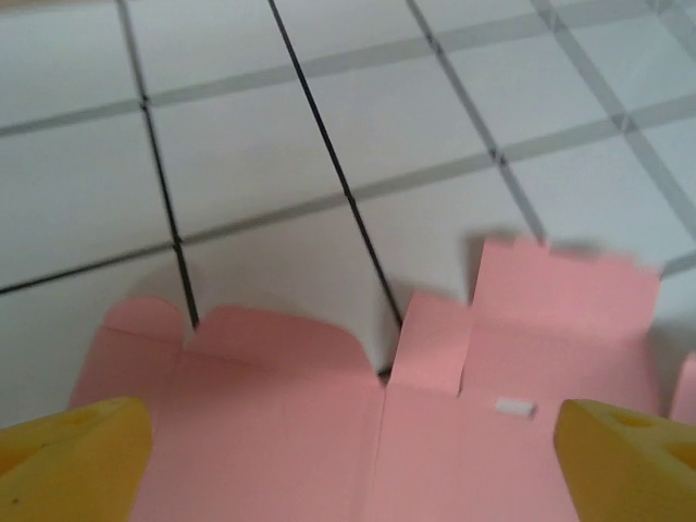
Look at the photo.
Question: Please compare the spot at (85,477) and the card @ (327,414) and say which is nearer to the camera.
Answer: spot at (85,477)

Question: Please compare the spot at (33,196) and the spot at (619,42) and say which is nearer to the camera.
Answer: spot at (33,196)

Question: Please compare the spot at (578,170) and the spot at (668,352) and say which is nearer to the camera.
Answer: spot at (668,352)

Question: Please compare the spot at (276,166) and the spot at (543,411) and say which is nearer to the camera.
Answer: spot at (543,411)

